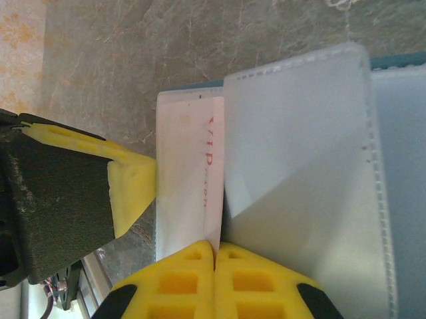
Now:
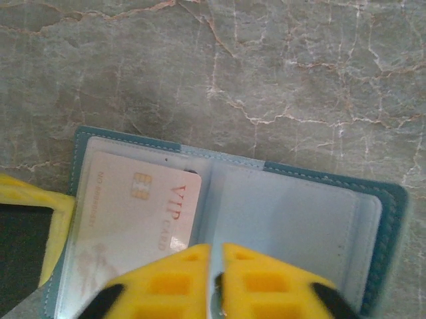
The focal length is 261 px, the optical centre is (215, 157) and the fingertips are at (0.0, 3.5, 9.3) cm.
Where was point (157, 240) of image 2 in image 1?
[200, 194]
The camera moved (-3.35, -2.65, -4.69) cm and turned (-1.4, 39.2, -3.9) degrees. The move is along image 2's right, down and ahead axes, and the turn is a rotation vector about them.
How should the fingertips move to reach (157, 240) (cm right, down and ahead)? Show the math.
Match in image 1: (200, 194)
Lens distortion: small
Without the rotation = (200, 194) rotated by (1.4, -39.2, 3.9) degrees = (-27, 190)
Disparity in x = -27 - 157 = -184 px
Pixels from centre = -27 - 215 = -242 px
Depth = (focal length × move right - pixels from centre × move ahead) / disparity = (261 × (-3.35) - (-242) × (-4.69)) / (-184) = (-874.35 - 1134.98) / (-184) = -2009.33 / (-184) = 10.9 cm
Right of the camera = (x - centre x) × depth / focal length = (157 - 215) × 10.9 / 261 = -2.4 cm
Down from the camera = (y - centre y) × depth / focal length = (240 - 157) × 10.9 / 261 = 3.5 cm
From the fingertips = (right, down, depth) - fingertips = (-2.4, 3.5, 10.9) - (0.0, 3.5, 9.3) = (-2.4, 0.0, 1.6) cm
Between the fingers? maybe
